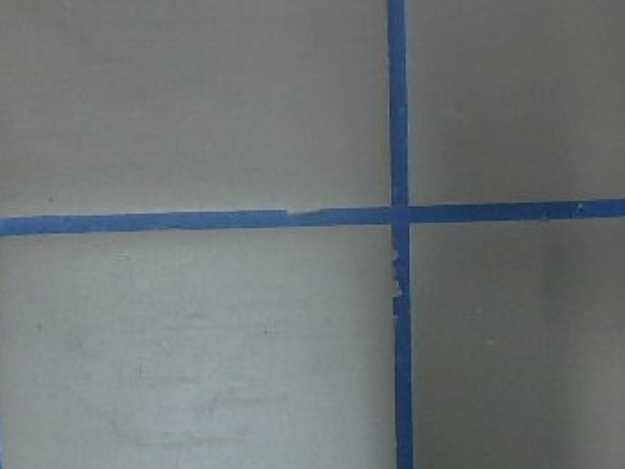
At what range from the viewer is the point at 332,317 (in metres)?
0.477

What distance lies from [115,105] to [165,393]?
0.166 metres

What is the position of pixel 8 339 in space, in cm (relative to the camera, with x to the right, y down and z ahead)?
(-17.4, 6.1, 48.6)

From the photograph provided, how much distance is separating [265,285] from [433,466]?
0.469 ft

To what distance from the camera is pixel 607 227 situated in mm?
468

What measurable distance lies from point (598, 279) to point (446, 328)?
90 mm

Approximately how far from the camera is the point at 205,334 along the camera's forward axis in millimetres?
480

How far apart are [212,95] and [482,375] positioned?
0.722ft

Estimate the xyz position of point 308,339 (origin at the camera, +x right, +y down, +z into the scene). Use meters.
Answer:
(-0.002, 0.060, 0.478)

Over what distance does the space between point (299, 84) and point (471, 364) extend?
0.186m

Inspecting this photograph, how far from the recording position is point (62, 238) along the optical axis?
482 mm

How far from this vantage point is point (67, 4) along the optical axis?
47.7 cm

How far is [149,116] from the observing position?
18.81 inches

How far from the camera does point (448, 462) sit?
477 mm

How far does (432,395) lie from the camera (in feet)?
1.562

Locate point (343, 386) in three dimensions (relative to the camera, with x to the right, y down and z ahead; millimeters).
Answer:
(18, 87, 478)

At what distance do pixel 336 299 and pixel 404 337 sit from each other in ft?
0.147

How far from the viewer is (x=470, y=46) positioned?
46.8 cm
